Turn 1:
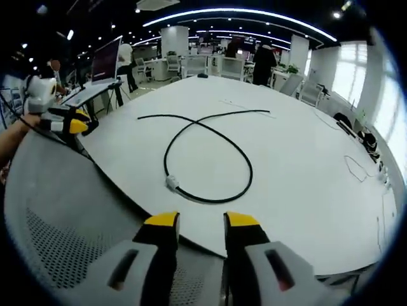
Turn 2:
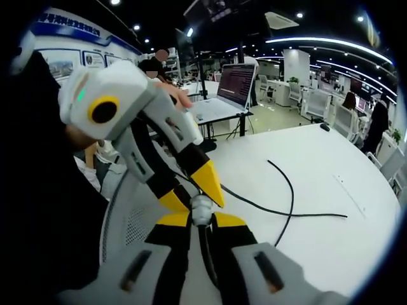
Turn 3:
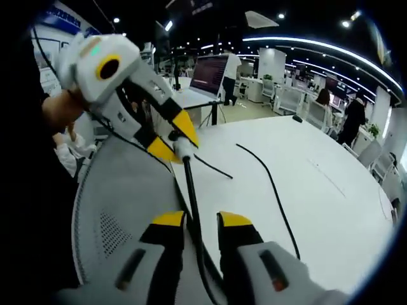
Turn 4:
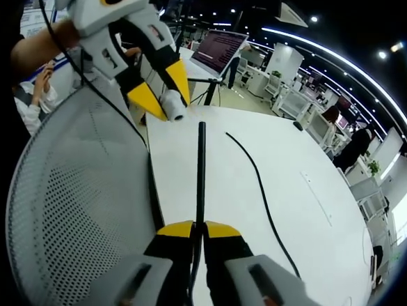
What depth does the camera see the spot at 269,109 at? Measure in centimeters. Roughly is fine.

372cm.

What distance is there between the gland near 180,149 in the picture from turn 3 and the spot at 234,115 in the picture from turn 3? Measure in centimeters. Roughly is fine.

324cm.

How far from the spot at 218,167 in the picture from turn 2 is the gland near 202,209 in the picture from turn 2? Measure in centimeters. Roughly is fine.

42cm.

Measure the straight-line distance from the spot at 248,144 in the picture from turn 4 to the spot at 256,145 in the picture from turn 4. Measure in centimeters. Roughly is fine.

5cm.

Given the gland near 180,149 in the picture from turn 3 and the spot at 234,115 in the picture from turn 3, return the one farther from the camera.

The spot at 234,115 in the picture from turn 3.

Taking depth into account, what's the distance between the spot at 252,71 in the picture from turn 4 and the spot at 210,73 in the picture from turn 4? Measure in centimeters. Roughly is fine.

450cm.

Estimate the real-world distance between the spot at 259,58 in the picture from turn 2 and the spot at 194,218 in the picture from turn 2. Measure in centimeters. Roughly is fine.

686cm.

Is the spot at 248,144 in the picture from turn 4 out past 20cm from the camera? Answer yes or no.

Yes.

